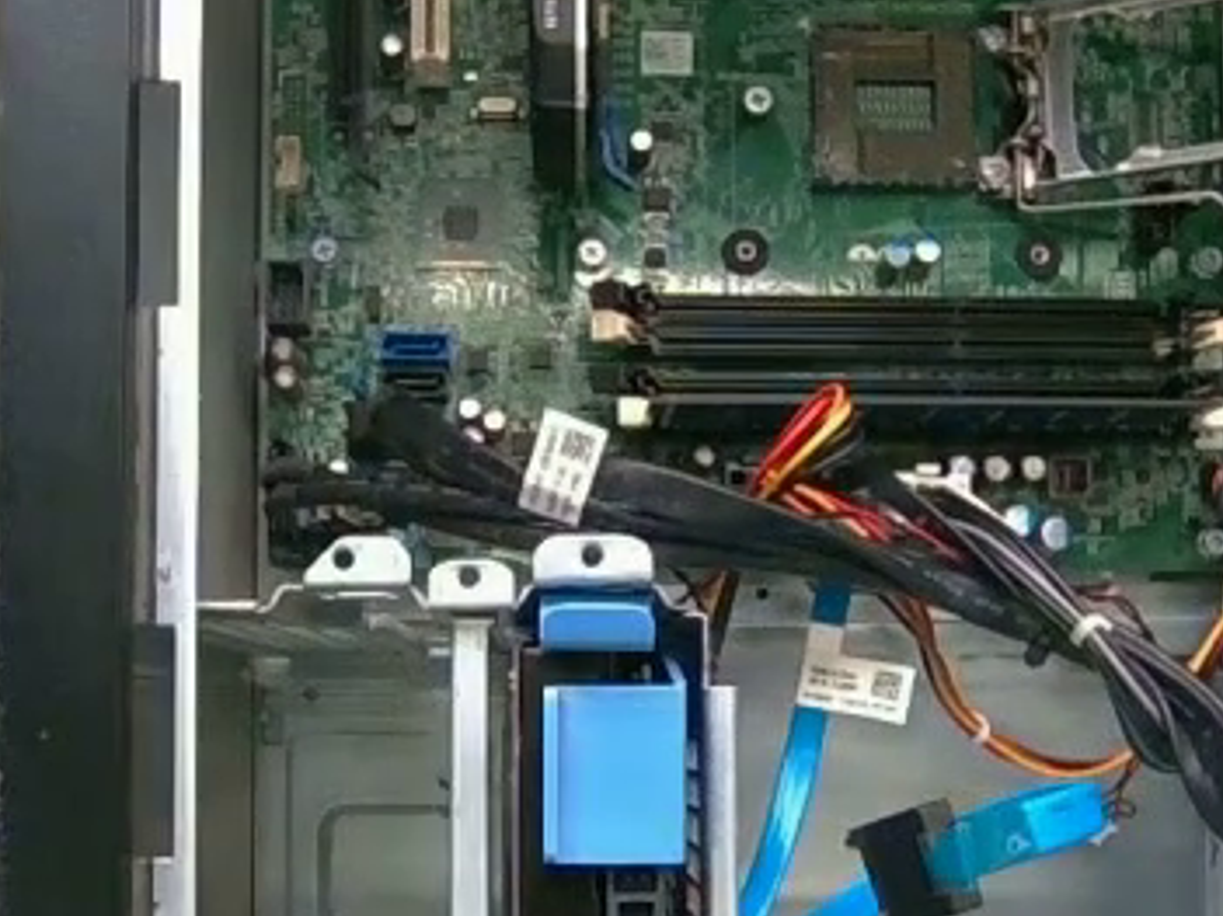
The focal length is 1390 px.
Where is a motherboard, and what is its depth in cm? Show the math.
Location: (656, 102)
Endpoints: (268, 184), (1220, 195)
Size in pixels = √((1220 − 268)² + (195 − 184)²) = 952 px
True size ≈ 23.2 cm
Distance = focal length × true size ÷ size in pixels = 1390 × 23.2 ÷ 952 = 33.9 cm
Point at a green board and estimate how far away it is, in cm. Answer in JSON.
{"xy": [416, 217], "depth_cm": 34.6}
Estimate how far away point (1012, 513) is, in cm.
34.0
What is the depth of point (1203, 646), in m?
0.33
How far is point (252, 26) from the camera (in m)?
0.34
